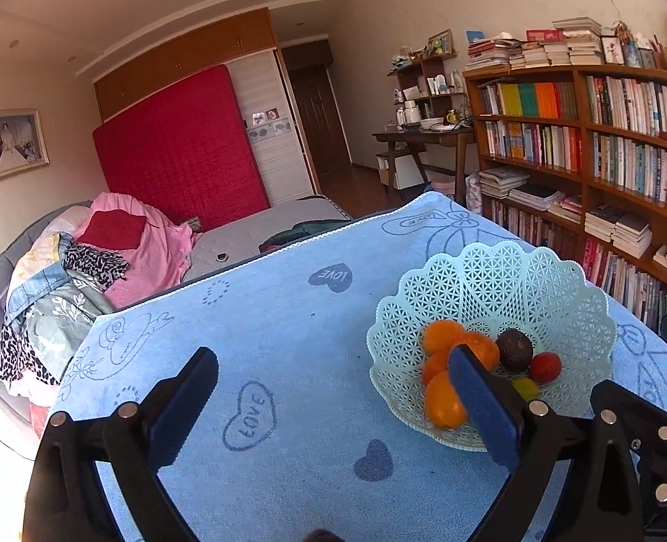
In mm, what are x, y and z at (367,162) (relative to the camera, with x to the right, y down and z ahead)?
(552, -1766, 4466)

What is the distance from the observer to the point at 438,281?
290 millimetres

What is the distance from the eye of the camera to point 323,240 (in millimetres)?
545

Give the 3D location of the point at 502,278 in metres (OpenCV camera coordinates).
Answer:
(0.179, 0.008, 0.268)

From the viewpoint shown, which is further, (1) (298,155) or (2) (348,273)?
(1) (298,155)

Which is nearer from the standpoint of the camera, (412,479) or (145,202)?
(412,479)

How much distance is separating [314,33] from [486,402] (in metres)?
5.339

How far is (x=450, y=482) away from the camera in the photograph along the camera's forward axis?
0.154 metres

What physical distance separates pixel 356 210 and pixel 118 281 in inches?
93.61

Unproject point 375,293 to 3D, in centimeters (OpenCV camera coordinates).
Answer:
(5.3, 2.9, 36.1)

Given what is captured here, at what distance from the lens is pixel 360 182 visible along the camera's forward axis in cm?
395.9

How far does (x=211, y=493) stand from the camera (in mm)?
177

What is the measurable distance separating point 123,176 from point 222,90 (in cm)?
147.4

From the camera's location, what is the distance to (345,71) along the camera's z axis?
3.810m

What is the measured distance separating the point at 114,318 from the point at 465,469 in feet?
2.115

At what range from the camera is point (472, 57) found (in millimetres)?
1198

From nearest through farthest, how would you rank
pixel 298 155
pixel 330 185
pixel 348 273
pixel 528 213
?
pixel 348 273 → pixel 528 213 → pixel 298 155 → pixel 330 185

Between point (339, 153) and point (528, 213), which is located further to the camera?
point (339, 153)

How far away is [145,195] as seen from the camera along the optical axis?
2628 mm

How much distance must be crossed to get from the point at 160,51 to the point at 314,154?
11.130 ft

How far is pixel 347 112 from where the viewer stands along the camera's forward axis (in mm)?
4422

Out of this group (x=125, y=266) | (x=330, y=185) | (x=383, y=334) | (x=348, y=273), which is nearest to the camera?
(x=383, y=334)

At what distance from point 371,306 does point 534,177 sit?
1.700m
